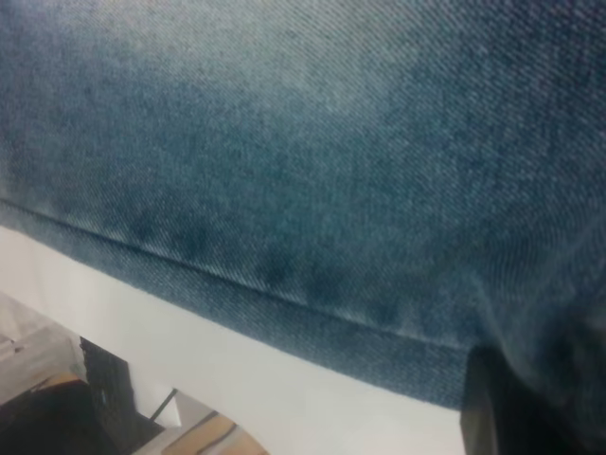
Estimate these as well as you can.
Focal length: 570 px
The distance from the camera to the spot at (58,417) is 1278 millimeters.
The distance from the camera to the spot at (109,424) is 1262 millimeters.
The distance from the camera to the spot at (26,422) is 1252 millimeters.
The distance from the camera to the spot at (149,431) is 1216 millimeters.
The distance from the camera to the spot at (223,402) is 217 millimeters.
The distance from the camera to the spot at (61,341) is 1333 millimeters.
